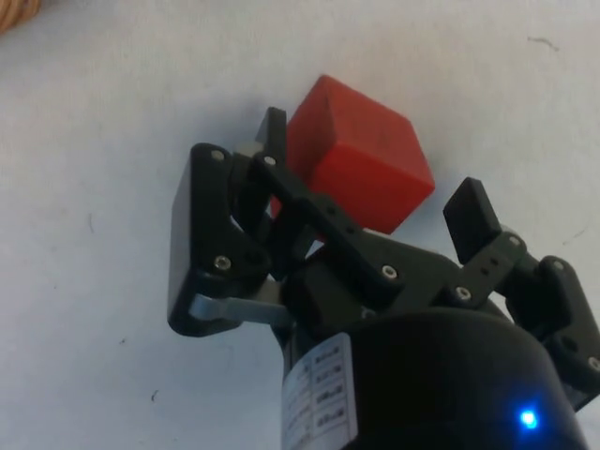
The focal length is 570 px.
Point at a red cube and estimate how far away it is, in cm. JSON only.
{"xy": [354, 152], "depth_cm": 21.1}
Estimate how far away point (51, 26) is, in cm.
21.9
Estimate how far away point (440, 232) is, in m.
0.317
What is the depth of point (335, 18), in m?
0.227
